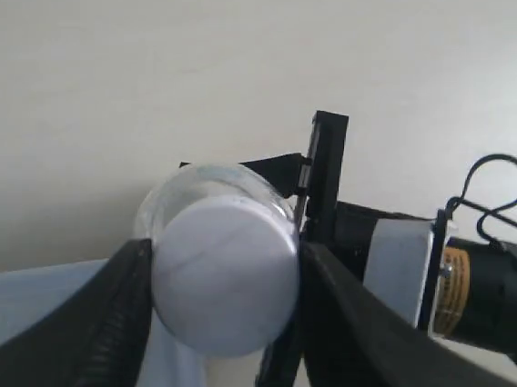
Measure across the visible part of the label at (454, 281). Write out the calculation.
True size ≈ 4.1 cm
Endpoints: (447, 335), (459, 249)
Size in pixels = √((459 - 447)² + (335 - 249)²) = 87 px
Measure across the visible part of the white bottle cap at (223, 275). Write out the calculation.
True size ≈ 3.5 cm
Endpoints: (152, 275), (298, 275)
Size in pixels = 298 - 152 = 146 px
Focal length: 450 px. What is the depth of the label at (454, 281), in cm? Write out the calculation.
Distance = focal length × true size / size in pixels = 450 × 4.1 / 87 = 21.2 cm
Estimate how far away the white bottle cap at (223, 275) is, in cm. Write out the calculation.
Distance = focal length × true size / size in pixels = 450 × 3.5 / 146 = 10.8 cm
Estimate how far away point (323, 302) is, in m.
0.095
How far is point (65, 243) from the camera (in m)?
0.313
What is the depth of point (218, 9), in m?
0.361
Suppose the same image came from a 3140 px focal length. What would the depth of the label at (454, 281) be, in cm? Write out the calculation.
Distance = focal length × true size / size in pixels = 3140 × 4.1 / 87 = 148.0 cm
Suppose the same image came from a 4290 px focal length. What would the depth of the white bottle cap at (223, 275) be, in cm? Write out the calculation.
Distance = focal length × true size / size in pixels = 4290 × 3.5 / 146 = 102.8 cm
